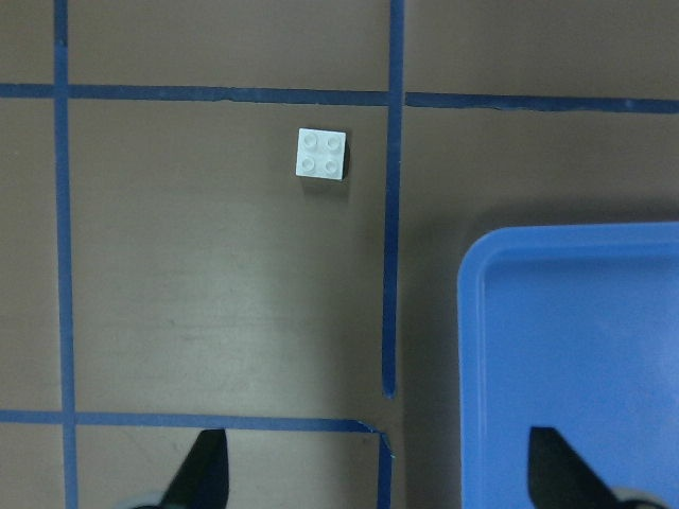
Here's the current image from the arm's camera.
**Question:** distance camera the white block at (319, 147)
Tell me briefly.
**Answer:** It's about 0.340 metres away.

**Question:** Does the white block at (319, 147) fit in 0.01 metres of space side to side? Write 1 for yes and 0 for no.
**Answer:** 0

